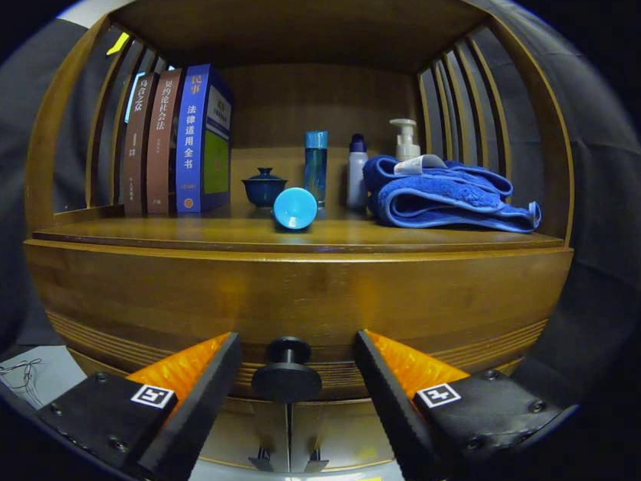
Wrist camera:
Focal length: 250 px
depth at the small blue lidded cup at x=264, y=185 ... 0.358 m
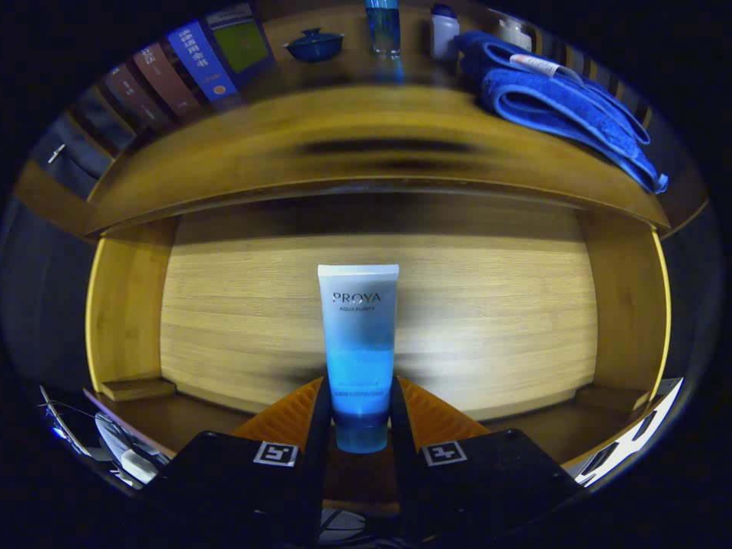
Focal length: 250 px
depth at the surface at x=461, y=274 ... 0.170 m
